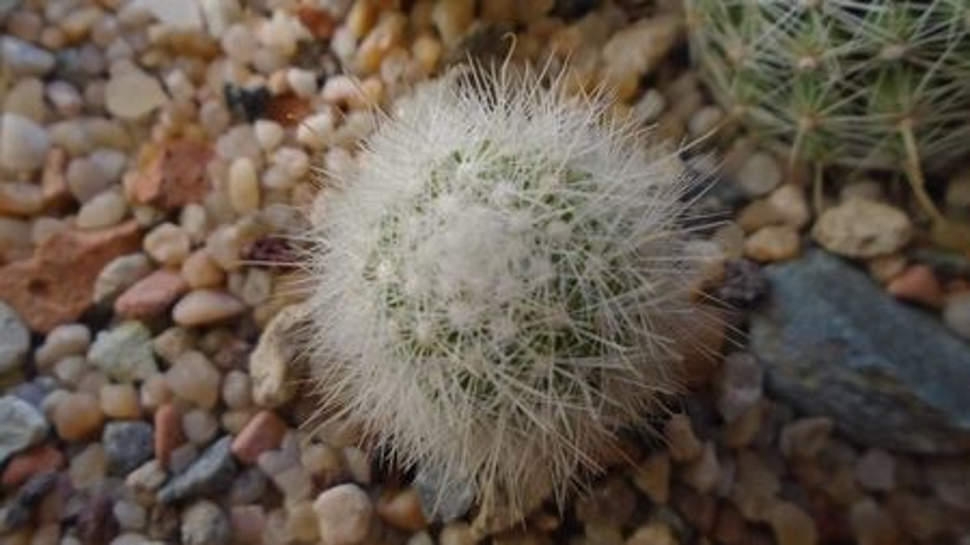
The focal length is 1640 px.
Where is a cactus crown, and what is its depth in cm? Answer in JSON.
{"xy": [499, 285], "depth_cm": 13.4}
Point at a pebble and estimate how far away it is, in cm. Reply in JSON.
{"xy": [274, 360], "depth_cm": 16.2}
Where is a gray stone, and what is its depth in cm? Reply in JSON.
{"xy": [203, 474], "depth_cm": 16.0}
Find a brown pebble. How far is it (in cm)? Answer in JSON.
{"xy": [173, 175], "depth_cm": 17.7}
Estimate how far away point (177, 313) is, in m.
0.168
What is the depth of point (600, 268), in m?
0.137
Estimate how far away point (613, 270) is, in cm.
13.9
